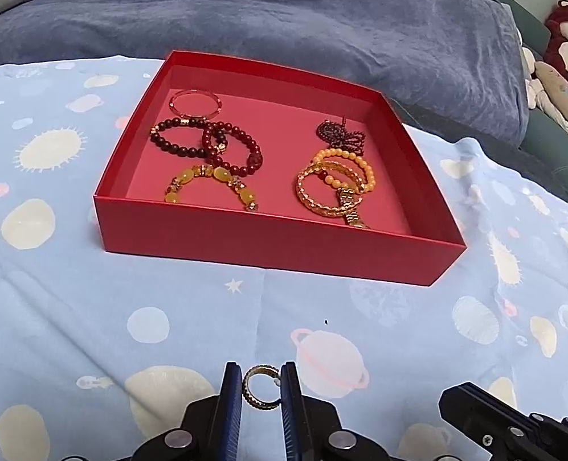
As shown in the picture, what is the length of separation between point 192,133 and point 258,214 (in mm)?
162

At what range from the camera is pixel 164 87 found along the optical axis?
32.4 centimetres

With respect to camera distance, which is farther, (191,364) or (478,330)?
(478,330)

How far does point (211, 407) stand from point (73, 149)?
26.6cm

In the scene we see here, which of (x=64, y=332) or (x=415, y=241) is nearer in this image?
(x=64, y=332)

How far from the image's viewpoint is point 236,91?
37.0cm

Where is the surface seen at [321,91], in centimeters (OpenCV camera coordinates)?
(4.3, -15.9, 37.7)

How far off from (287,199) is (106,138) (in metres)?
0.170

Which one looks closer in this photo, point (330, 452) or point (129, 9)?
point (330, 452)

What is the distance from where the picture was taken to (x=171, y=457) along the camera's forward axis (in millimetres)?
63

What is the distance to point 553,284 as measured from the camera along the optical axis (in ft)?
1.055

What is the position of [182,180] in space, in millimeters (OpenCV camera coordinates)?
(-76, -39, 255)

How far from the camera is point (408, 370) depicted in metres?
0.201

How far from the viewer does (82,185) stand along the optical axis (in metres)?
0.235

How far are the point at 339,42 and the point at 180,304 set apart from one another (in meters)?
0.896

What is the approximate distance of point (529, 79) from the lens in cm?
115.0

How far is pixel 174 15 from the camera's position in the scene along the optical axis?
2.417 feet
